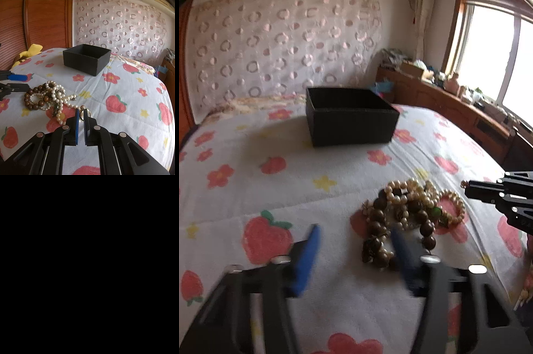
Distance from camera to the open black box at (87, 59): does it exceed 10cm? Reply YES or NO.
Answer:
YES.
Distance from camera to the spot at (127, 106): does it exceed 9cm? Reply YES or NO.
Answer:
YES.
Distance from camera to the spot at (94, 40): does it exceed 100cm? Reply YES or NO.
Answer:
YES.
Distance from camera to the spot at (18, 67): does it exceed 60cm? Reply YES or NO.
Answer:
NO.
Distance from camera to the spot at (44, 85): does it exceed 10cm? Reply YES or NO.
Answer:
YES.
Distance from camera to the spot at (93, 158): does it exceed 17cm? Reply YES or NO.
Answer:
NO.
